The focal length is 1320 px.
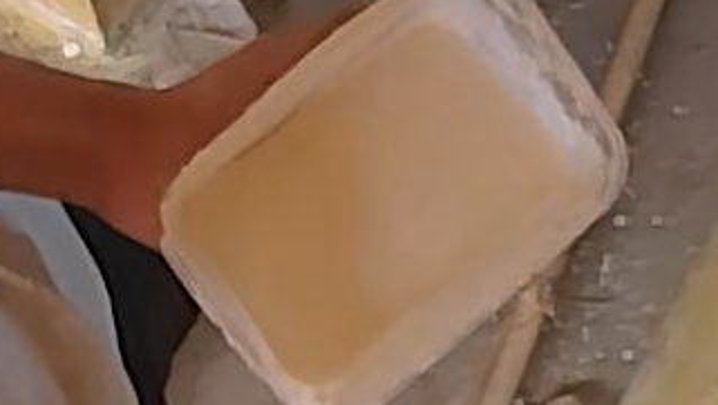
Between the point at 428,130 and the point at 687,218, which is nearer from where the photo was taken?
the point at 428,130

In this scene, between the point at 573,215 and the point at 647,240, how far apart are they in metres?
1.053

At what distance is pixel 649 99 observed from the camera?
1.601 metres

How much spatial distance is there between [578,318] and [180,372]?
45.6 centimetres

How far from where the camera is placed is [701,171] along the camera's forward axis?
1554mm

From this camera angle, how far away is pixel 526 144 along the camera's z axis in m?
0.556

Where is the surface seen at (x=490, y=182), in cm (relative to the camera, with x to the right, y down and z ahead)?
(5.4, -0.8, 54.6)

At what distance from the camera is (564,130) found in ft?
1.752

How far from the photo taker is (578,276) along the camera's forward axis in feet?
5.027

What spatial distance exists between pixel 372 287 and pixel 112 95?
12.8 centimetres

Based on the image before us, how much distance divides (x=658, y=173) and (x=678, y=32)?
0.177 meters

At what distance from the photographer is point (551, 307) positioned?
1.490m

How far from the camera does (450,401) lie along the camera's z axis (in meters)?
1.478

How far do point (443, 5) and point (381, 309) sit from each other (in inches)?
4.84

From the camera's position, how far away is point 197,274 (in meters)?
0.492

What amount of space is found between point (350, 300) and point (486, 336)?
97.0cm

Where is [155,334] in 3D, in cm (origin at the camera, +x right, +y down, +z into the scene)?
(-18.8, 12.2, 122.0)

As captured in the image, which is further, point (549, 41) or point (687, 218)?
point (687, 218)

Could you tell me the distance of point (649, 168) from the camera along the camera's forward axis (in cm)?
157.6

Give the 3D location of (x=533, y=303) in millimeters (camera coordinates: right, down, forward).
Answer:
(190, 109, 1459)
